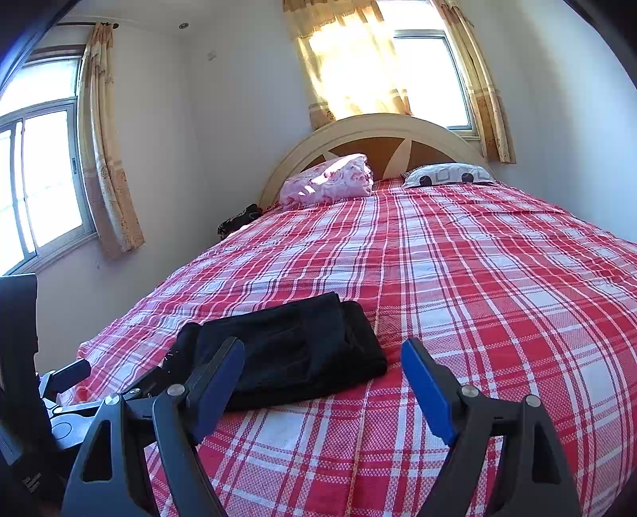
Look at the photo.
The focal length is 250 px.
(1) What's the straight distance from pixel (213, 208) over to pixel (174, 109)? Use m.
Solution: 1.045 meters
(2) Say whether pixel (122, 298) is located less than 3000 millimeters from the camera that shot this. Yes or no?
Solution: yes
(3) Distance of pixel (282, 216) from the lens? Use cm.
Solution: 122.5 centimeters
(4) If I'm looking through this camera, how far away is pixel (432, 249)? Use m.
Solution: 0.497 meters
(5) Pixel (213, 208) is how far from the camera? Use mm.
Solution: 2035 millimeters
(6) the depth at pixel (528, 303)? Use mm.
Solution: 237 millimeters
